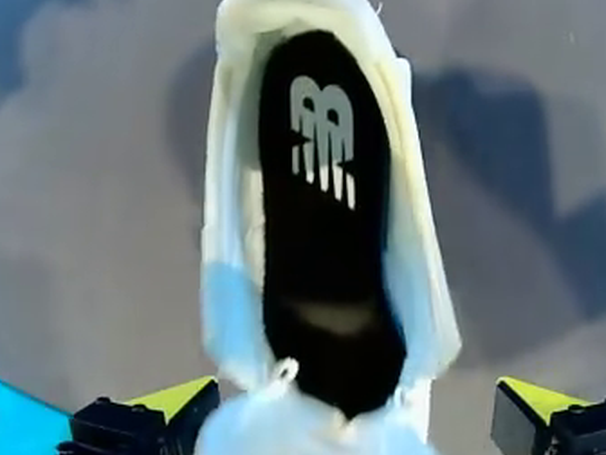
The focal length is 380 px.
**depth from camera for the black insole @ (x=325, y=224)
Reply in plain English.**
Judging by eye, the black insole @ (x=325, y=224) is 16.9 centimeters from the camera.

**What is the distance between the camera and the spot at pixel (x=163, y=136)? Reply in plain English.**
The spot at pixel (x=163, y=136) has a depth from the camera of 21.8 centimeters.

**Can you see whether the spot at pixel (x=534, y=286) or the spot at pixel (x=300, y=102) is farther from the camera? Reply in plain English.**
Comparing how far the spot at pixel (x=534, y=286) and the spot at pixel (x=300, y=102) are from the camera, the farther is the spot at pixel (x=534, y=286).

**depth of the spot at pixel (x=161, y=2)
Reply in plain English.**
The spot at pixel (x=161, y=2) has a depth from the camera of 20.2 centimeters.

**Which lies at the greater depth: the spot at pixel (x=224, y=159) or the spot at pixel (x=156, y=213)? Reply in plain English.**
Checking the spot at pixel (x=224, y=159) against the spot at pixel (x=156, y=213), the farther from the camera turns out to be the spot at pixel (x=156, y=213).

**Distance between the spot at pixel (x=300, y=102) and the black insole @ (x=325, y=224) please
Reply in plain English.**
Going straight from the spot at pixel (x=300, y=102) to the black insole @ (x=325, y=224) covers 5.6 centimeters.

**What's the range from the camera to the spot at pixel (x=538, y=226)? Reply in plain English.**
The distance between the lens and the spot at pixel (x=538, y=226) is 20.1 centimeters.

